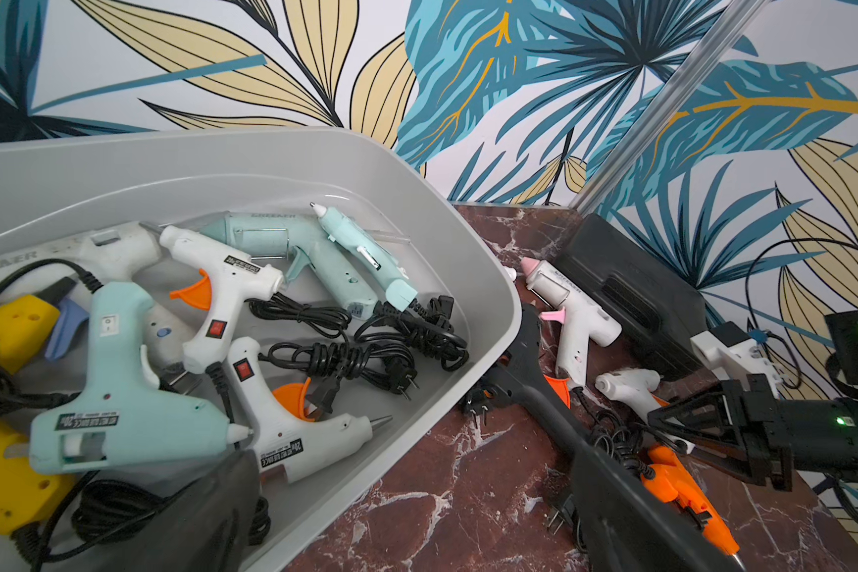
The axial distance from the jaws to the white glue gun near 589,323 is 0.32 meters.
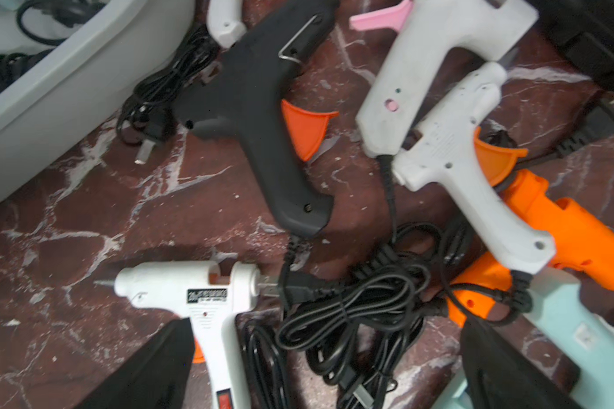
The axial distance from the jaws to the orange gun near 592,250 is 0.09 meters.
